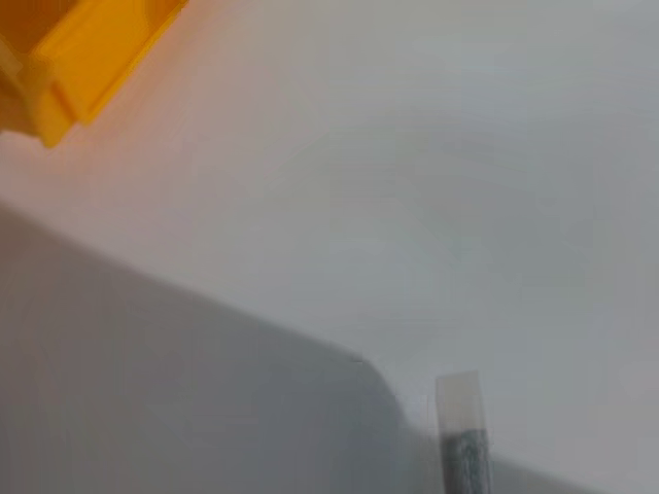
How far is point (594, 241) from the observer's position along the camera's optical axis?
0.815 ft

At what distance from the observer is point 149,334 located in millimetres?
217

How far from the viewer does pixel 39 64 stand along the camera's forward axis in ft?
0.61

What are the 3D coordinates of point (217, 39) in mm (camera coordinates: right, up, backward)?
(-46, 93, -277)

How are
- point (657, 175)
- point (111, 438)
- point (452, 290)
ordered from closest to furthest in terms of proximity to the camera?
point (111, 438), point (452, 290), point (657, 175)

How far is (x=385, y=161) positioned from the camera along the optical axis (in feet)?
0.84

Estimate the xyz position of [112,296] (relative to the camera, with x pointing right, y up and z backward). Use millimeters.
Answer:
(-74, -17, -222)

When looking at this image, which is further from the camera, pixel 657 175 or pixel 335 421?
pixel 657 175

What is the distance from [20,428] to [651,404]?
21.2 centimetres

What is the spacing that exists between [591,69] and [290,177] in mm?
150

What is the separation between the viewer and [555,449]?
0.21 m

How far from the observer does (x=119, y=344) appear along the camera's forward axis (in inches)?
8.44

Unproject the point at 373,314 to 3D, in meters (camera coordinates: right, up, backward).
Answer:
(0.018, -0.023, -0.227)

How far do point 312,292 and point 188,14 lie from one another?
144 millimetres

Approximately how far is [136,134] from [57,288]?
0.07 metres

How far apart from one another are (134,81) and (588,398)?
0.21 meters

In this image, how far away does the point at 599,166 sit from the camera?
0.26 meters

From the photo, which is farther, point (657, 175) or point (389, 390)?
point (657, 175)

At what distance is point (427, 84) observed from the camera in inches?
10.86

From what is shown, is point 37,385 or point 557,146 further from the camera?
point 557,146

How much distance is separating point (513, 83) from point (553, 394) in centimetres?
13.8

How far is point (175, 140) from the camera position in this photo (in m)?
0.25

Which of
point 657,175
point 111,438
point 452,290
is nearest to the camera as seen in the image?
point 111,438
